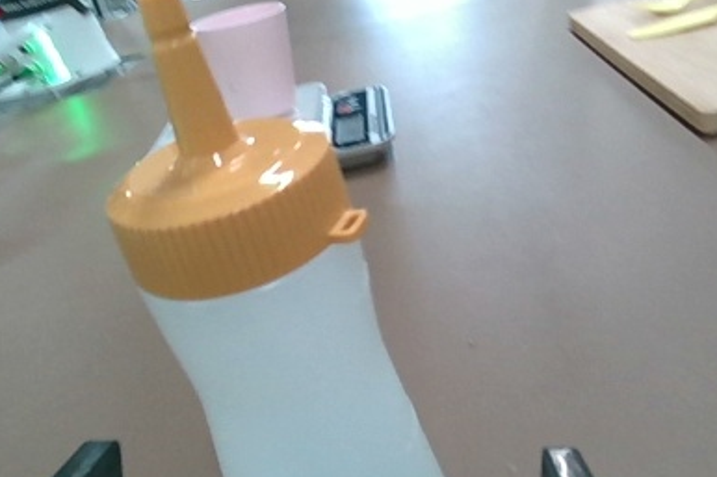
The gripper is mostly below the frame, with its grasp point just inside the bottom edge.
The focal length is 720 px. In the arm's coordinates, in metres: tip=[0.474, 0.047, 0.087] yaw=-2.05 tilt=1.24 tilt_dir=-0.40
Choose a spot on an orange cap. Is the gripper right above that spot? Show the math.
Orange cap: pixel (229, 206)
Spot straight below the gripper: (338, 461)
Error right in the image ~ -0.003 m
Error up in the image ~ 0.004 m
Image right, in the arm's axes = (cos(yaw), sin(yaw)) = (cos(-2.05), sin(-2.05)) = (-0.461, -0.887)
Image up, in the arm's axes = (-sin(yaw), cos(yaw)) = (0.887, -0.461)
Move = error right * image right + error up * image up = -0.003 * (-0.461, -0.887) + 0.004 * (0.887, -0.461) = (0.005, 0.001) m
Goal = tip + move = (0.474, 0.047) + (0.005, 0.001) = (0.479, 0.048) m
Length of the move = sqrt(0.005**2 + 0.001**2) = 0.005 m
Lined up (within 0.02 m)? 0.005 < 0.02, so yes
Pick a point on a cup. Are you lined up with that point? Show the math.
Cup: pixel (246, 38)
Spot straight below the gripper: (338, 461)
Error right in the image ~ -0.086 m
Error up in the image ~ 0.423 m
Image right, in the arm's axes = (cos(yaw), sin(yaw)) = (cos(-2.05), sin(-2.05)) = (-0.461, -0.887)
Image up, in the arm's axes = (-sin(yaw), cos(yaw)) = (0.887, -0.461)
Move = error right * image right + error up * image up = -0.086 * (-0.461, -0.887) + 0.423 * (0.887, -0.461) = (0.415, -0.119) m
Goal = tip + move = (0.474, 0.047) + (0.415, -0.119) = (0.889, -0.072) m
Length of the move = sqrt(0.415**2 + (-0.119)**2) = 0.432 m
Lined up (within 0.02 m)? 0.432 >= 0.02, so no
